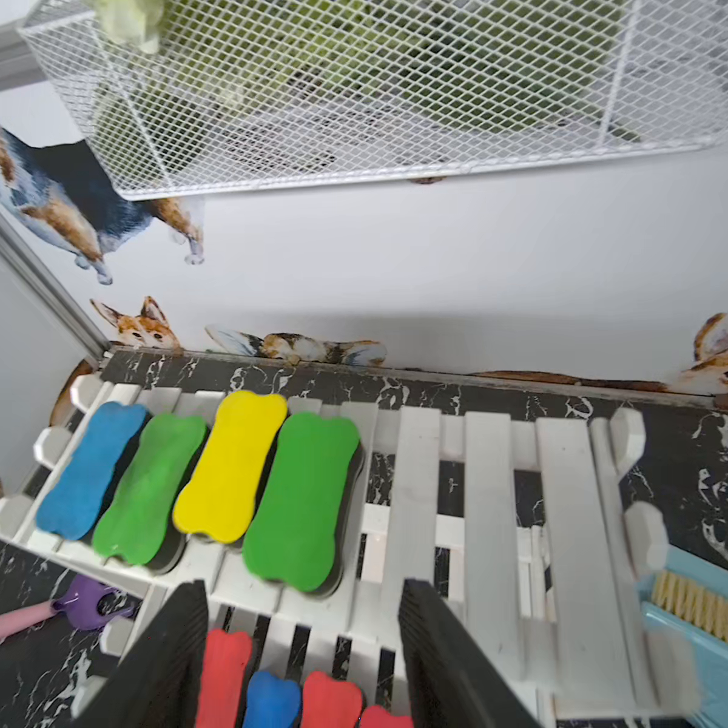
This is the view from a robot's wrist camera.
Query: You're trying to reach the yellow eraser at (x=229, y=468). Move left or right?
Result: Pretty sure it's left.
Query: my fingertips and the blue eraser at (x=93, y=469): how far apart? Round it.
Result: Estimated at 16 centimeters.
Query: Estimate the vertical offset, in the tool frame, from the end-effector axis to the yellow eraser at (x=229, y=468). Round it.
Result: It's 4 centimeters down.
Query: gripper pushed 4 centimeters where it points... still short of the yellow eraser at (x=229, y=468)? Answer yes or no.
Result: yes
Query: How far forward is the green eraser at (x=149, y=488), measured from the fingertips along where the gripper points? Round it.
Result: That'd be 9 centimeters.
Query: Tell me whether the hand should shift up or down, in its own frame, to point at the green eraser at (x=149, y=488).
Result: Move down.
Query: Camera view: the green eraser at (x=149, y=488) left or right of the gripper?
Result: Hmm, left.
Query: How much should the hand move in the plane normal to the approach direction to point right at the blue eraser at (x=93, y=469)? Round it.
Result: The gripper should go 11 centimeters left and 5 centimeters down.
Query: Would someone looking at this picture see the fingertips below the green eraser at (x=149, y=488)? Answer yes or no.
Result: Yes.
